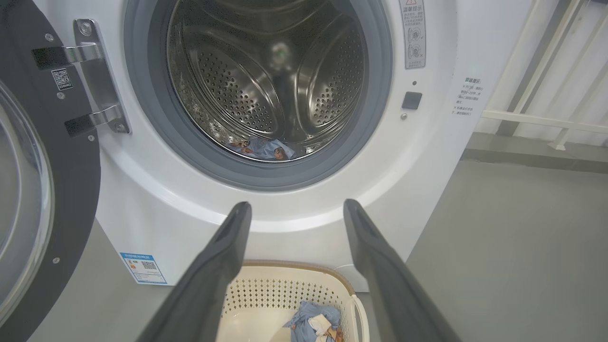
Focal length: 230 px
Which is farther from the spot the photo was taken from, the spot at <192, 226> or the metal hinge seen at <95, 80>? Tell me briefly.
The spot at <192, 226>, it's more distant.
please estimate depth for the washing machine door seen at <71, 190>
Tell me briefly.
I'd estimate 0.243 metres.
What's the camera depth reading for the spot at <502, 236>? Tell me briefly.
Roughly 0.700 metres.
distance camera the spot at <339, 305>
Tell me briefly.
Close to 0.430 metres.
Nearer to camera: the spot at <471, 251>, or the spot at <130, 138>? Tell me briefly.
Should be the spot at <130, 138>.
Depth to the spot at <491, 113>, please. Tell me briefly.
Estimated at 1.106 metres.
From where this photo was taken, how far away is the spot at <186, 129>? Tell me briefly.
Estimated at 0.348 metres.
